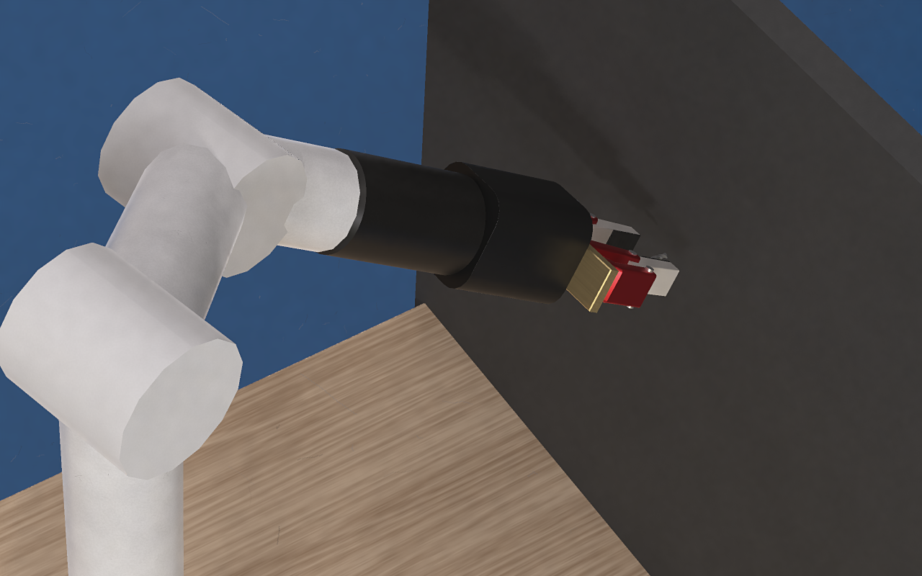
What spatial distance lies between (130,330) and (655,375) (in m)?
0.556

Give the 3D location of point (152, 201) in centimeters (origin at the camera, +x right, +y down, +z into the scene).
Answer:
(-12.5, -3.5, 99.3)

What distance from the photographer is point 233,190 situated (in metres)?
1.033

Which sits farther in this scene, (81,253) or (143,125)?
(143,125)

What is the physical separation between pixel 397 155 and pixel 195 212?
2.048 metres

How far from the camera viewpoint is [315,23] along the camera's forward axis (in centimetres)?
318.3

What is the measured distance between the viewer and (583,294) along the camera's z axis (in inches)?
46.99

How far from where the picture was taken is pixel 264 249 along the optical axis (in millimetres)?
1083

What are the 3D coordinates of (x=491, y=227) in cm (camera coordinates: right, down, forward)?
(1.4, -2.9, 115.5)

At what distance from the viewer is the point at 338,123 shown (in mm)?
3066

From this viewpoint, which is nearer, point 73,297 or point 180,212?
point 73,297

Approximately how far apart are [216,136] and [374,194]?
91 mm

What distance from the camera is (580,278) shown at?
119.6 centimetres

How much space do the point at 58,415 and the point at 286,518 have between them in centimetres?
62.4

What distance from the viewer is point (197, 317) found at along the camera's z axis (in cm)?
90.6

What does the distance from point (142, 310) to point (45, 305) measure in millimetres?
36

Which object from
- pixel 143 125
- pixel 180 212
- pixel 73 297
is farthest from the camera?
pixel 143 125

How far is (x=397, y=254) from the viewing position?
1133 mm

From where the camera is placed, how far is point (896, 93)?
10.320 ft

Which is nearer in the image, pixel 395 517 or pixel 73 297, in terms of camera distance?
pixel 73 297

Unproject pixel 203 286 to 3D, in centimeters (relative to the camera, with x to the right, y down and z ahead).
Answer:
(-10.1, 0.0, 95.8)

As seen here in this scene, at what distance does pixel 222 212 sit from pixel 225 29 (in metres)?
2.190

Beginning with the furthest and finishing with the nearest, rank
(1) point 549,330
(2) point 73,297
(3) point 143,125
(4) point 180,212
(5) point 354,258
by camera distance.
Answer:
(1) point 549,330, (5) point 354,258, (3) point 143,125, (4) point 180,212, (2) point 73,297
